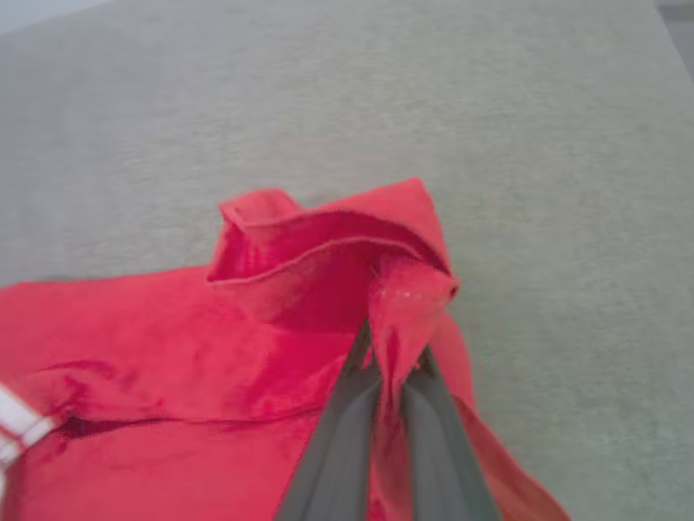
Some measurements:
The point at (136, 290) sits 18.2 centimeters from the camera.
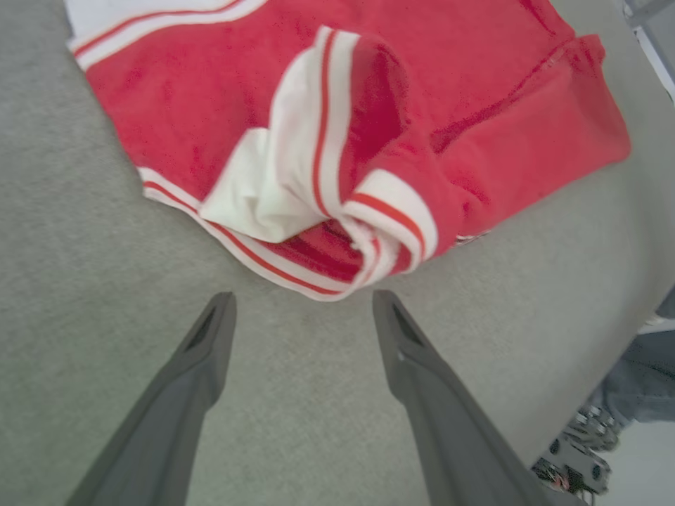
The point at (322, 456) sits 18.5 centimeters from the camera.
